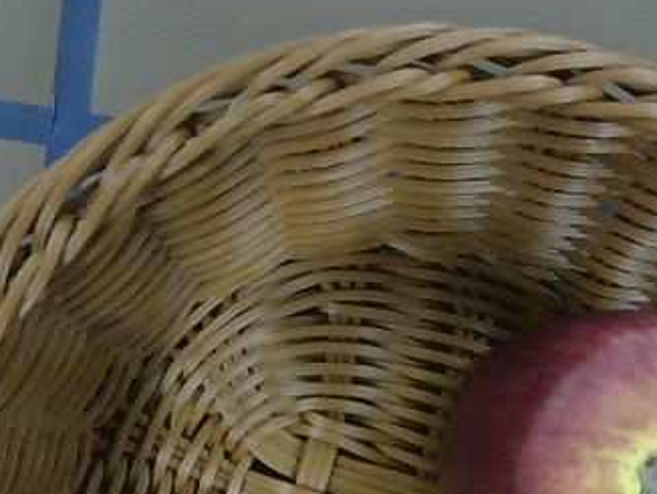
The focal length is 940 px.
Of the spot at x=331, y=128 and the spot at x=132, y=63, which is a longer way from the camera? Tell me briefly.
It would be the spot at x=132, y=63.
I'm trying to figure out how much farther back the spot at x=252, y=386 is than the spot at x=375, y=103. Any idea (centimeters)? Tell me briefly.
Looks like 4.1 cm.
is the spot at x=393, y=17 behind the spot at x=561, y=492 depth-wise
Yes
